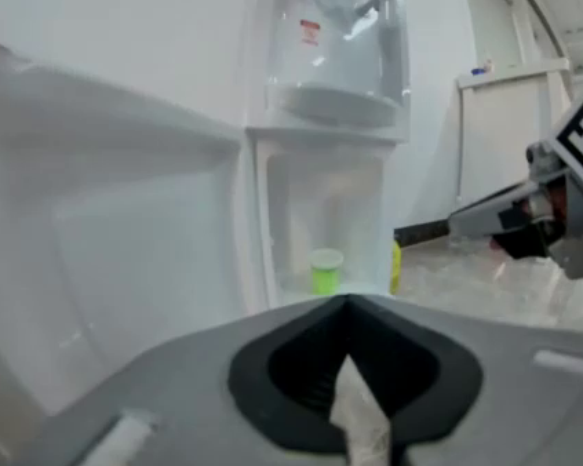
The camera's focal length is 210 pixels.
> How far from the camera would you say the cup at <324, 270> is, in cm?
40.4 centimeters.
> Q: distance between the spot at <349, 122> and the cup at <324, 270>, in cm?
27.4 centimeters.
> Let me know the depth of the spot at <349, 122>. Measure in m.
0.259 meters.
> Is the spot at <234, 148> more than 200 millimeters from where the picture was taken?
Yes.
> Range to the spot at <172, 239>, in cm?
19.3 centimeters.
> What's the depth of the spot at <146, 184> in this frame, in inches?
6.1 inches.
